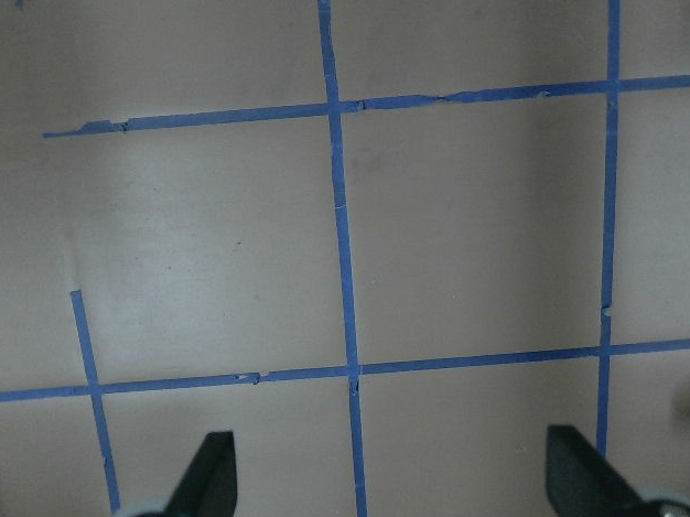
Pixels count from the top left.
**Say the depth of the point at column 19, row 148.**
That's 440 mm.

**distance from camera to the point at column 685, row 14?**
Estimated at 417 mm.

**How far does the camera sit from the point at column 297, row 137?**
Its depth is about 439 mm.

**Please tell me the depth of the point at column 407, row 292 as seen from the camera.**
Looks like 469 mm.

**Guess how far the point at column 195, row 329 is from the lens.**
Roughly 476 mm.

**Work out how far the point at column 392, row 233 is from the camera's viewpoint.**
About 457 mm from the camera.

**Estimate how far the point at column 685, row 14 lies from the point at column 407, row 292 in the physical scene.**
About 328 mm.

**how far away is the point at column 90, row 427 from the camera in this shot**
The camera is 497 mm from the point at column 90, row 427.

